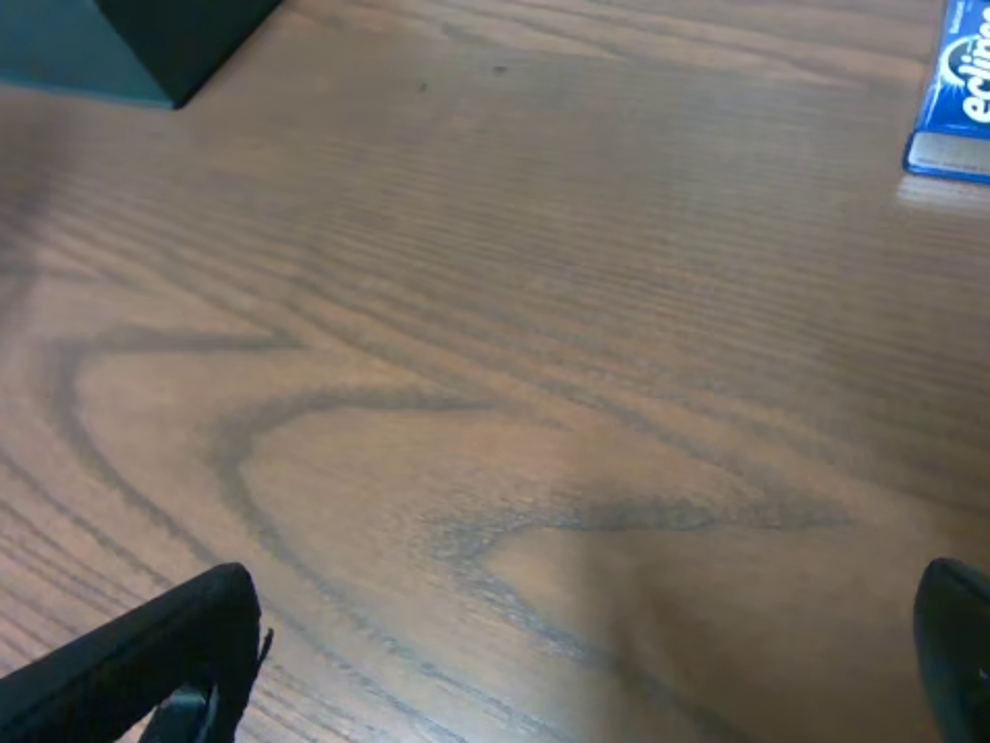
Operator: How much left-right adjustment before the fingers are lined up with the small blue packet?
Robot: 131 millimetres to the right
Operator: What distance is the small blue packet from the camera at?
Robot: 220 millimetres
